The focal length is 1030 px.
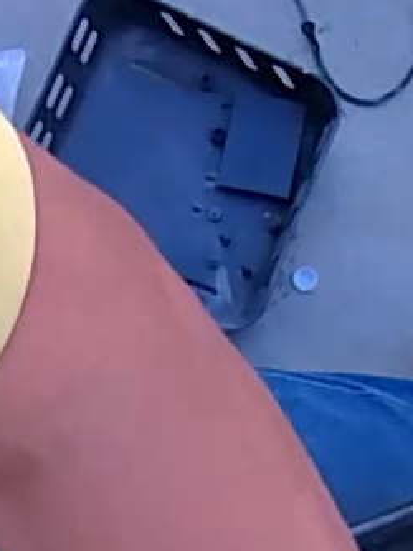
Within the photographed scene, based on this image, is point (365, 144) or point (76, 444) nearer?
point (76, 444)

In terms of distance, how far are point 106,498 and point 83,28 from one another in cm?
83.5

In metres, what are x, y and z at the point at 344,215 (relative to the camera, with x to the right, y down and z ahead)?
(0.131, -0.056, 0.974)

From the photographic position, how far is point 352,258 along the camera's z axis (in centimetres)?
96.8

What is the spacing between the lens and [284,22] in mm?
1041

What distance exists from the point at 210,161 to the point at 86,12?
178mm

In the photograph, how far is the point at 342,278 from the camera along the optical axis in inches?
38.02

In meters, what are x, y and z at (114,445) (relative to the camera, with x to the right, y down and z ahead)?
(-0.019, 0.035, 0.213)

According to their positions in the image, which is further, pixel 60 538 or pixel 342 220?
pixel 342 220

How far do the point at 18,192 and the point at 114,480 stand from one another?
6.3 cm

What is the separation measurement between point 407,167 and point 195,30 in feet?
0.782

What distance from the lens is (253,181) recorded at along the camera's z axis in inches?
38.86

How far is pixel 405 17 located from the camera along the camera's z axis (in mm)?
1040

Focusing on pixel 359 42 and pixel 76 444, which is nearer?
pixel 76 444

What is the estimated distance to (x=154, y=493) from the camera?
216 millimetres

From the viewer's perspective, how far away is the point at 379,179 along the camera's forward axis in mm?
977

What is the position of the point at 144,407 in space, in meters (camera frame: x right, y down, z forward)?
(-0.013, 0.028, 0.216)

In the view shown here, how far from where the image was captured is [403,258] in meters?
0.957

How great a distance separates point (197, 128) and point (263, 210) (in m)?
0.108

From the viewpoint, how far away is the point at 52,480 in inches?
8.59

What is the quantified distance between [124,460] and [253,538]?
0.035m
